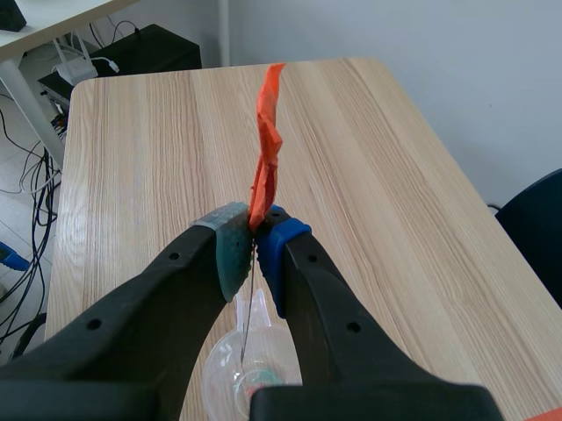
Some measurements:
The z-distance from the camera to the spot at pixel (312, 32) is 1.002 meters.
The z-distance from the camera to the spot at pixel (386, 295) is 0.423 meters.
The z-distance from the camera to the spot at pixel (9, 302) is 1.049 meters.
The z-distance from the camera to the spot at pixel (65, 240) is 0.430 meters.
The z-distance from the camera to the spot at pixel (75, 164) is 0.500 meters.
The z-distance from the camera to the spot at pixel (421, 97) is 0.908 meters.
